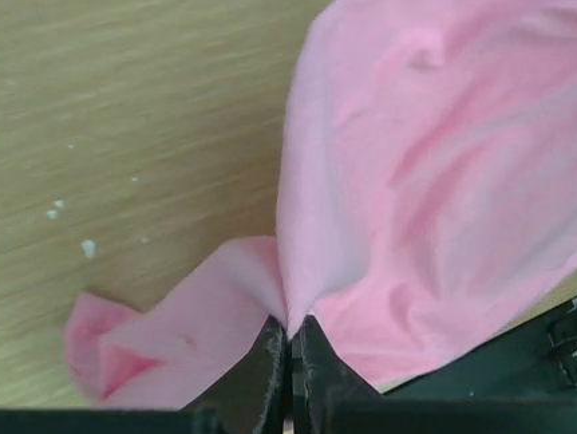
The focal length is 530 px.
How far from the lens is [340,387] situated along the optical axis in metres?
0.088

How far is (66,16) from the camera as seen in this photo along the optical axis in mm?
478

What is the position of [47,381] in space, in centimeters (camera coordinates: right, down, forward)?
(-19.6, 13.4, 42.3)

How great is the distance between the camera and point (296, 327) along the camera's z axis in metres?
0.128

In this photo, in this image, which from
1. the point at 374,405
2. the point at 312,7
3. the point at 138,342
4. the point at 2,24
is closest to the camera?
the point at 374,405

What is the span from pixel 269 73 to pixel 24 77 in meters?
0.213

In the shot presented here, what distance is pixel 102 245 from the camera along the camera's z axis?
0.451m

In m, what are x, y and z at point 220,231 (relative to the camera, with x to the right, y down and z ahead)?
(-0.061, 0.013, 0.475)

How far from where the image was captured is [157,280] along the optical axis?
45.6 centimetres

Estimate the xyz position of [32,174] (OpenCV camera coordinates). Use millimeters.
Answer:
(-214, -35, 449)

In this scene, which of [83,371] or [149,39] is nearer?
[83,371]

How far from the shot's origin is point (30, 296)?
0.432 metres

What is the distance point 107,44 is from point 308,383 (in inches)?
18.13

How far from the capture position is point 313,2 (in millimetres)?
534

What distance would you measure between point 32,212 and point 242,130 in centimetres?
19.4

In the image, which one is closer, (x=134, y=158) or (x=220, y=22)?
(x=134, y=158)

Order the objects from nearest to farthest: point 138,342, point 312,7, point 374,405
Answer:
point 374,405 → point 138,342 → point 312,7

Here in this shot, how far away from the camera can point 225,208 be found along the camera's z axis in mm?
479

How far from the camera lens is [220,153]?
1.598 ft

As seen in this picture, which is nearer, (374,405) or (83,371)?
(374,405)

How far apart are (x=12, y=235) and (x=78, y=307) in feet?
0.261

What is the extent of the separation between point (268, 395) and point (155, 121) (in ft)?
1.396

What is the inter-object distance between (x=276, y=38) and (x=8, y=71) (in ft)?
0.780
